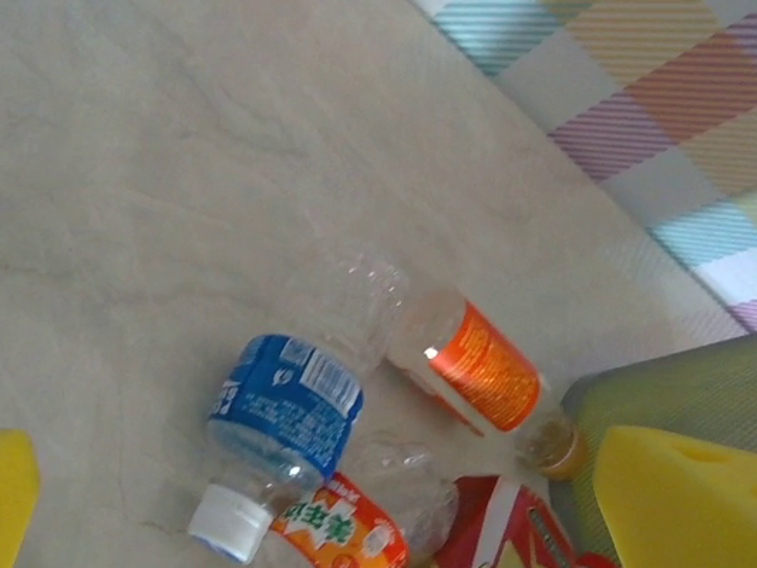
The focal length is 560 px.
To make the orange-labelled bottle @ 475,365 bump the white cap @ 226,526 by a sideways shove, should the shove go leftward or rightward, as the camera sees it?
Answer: leftward
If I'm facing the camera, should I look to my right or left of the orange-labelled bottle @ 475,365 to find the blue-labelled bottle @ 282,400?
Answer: right
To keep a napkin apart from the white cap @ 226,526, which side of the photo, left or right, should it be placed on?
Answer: right
